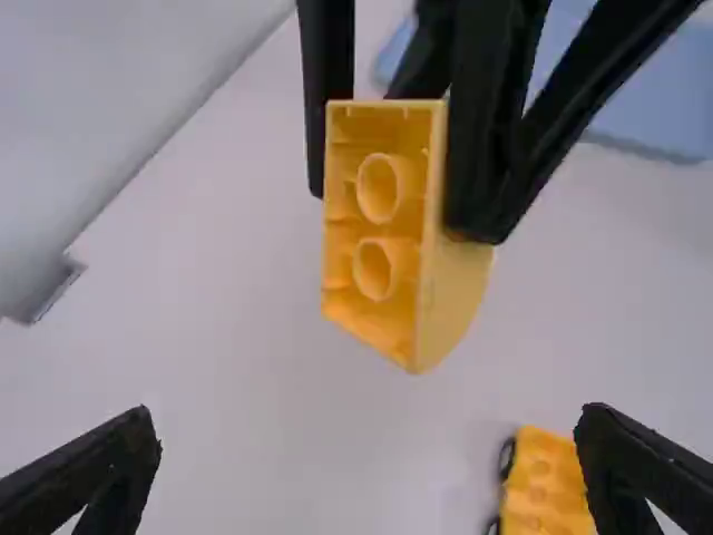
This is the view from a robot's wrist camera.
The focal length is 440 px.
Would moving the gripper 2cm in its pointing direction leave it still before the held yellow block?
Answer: no
